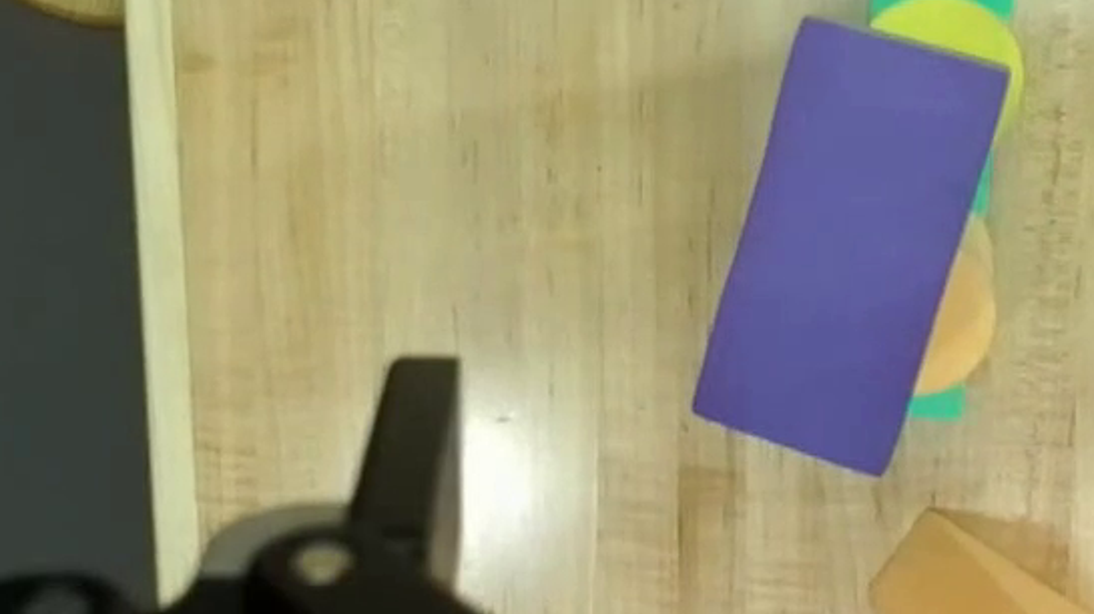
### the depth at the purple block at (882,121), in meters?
0.240

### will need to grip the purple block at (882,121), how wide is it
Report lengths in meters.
0.034

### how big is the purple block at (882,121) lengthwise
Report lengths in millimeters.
70

